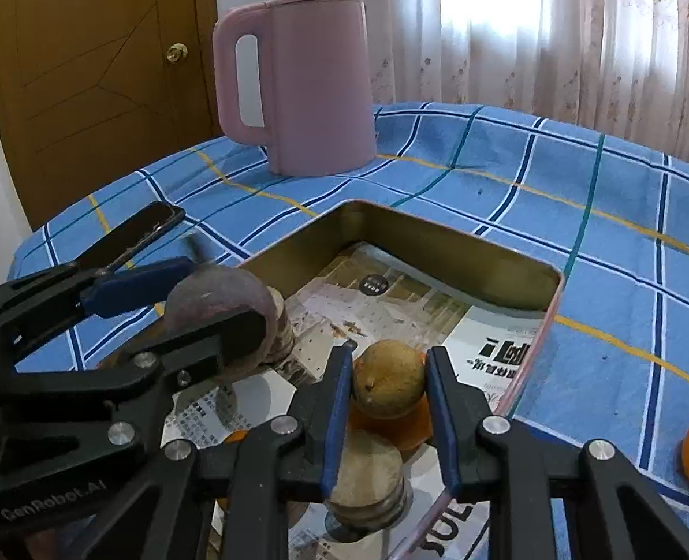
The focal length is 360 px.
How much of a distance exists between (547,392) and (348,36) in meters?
0.370

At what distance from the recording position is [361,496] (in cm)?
10.3

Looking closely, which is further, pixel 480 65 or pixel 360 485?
pixel 480 65

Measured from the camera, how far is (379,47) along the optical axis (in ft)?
2.763

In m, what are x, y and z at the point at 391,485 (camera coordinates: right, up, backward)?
(0.014, -0.070, -0.105)

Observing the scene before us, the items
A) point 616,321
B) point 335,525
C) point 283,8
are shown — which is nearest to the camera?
point 335,525

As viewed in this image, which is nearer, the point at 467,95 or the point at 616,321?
the point at 616,321

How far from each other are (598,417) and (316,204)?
0.286m

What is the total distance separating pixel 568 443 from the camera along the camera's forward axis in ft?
0.420

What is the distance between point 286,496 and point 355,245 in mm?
203

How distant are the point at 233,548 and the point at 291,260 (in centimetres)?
18.2

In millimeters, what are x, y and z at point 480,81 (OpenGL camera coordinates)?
(446, 677, -1003)

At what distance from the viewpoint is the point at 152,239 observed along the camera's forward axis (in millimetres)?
318

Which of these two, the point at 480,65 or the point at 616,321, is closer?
the point at 616,321

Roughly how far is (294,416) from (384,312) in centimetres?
13.3

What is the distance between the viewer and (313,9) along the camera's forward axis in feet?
0.929

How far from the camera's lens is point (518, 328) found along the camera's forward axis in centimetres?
18.0

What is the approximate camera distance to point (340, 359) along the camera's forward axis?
0.113 metres

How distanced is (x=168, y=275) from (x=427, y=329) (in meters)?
0.140

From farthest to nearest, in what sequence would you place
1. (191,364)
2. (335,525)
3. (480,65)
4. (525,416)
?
(480,65)
(525,416)
(335,525)
(191,364)

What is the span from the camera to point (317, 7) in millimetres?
283

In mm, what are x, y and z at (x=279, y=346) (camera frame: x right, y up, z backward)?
(-35, -35, -183)

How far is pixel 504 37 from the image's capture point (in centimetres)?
88.4
